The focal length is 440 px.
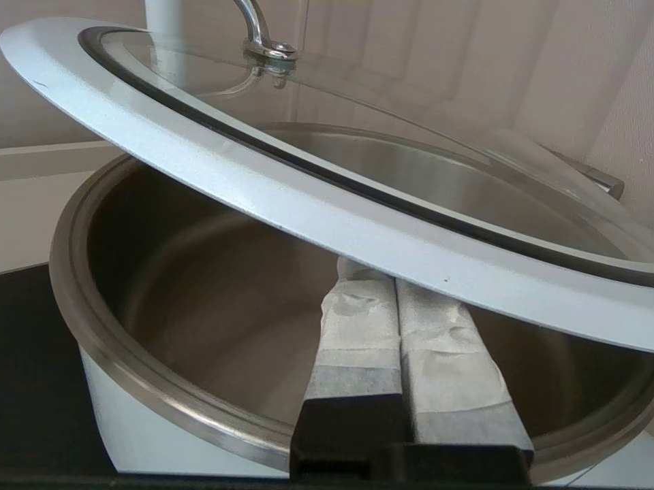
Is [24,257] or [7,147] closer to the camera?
[24,257]

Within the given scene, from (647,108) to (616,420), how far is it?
27.7 centimetres

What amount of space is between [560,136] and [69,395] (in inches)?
16.18

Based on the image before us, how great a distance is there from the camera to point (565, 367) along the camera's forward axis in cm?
21.7

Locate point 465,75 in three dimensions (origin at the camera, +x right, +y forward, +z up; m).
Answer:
(0.140, 0.435, 0.172)

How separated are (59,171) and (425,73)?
0.405 metres

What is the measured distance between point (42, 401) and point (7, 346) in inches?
2.14

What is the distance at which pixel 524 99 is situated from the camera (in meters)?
0.392

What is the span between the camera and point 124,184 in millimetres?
226

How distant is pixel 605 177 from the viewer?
309 mm

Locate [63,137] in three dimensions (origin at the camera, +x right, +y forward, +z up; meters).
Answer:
(-0.295, 0.513, 0.122)

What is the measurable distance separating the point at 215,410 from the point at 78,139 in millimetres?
503

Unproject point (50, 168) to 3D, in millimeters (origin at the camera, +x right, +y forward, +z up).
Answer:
(-289, 477, 80)

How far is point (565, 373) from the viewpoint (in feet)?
0.705

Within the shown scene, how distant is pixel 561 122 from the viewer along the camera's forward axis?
36.9cm

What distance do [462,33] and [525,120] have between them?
0.114 m

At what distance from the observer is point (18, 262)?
0.351 m

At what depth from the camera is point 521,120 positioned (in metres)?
0.398

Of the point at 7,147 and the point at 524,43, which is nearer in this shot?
the point at 524,43

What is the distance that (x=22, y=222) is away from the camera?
1.302ft
